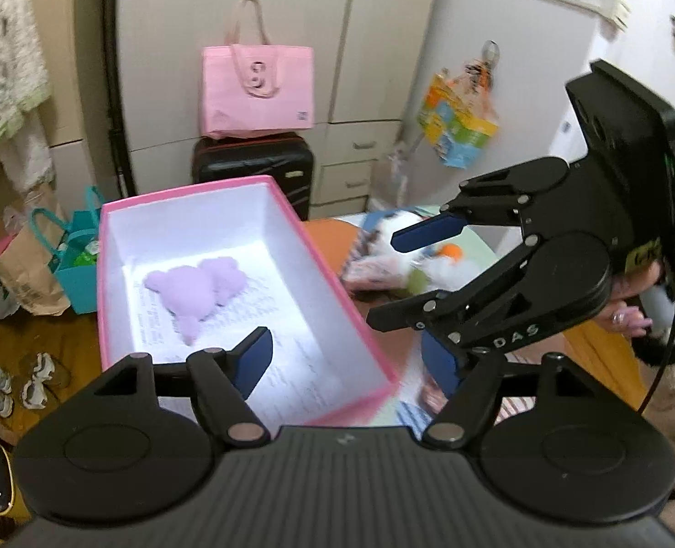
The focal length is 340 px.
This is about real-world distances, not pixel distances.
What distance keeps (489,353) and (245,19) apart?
1.024 metres

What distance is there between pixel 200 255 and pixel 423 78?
3.741ft

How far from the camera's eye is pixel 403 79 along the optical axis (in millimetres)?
1140

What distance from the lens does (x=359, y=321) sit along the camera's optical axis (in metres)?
0.274

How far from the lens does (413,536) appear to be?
0.120 ft

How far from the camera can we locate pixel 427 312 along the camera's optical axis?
0.522ft

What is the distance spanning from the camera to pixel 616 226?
116mm

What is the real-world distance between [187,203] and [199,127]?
0.722 metres

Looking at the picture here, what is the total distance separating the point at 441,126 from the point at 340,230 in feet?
2.257

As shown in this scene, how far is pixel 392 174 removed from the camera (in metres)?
1.346

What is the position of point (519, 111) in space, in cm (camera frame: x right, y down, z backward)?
(52.8, -46.6, -80.5)

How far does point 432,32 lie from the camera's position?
3.332 ft

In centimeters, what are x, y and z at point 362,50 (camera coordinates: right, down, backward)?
(8.3, -75.7, -98.0)

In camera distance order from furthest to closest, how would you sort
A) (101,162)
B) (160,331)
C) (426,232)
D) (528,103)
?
(101,162), (528,103), (160,331), (426,232)

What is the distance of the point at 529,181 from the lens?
6.93 inches

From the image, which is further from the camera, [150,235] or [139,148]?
[139,148]

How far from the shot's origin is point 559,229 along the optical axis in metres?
0.140

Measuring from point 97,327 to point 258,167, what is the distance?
802mm

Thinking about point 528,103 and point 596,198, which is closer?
point 596,198

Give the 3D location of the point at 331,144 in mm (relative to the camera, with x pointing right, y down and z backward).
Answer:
(-24, -489, -1226)

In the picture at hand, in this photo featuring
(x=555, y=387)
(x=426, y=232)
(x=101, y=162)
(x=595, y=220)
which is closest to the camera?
(x=555, y=387)

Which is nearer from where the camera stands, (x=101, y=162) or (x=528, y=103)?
(x=528, y=103)

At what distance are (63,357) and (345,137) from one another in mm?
1329
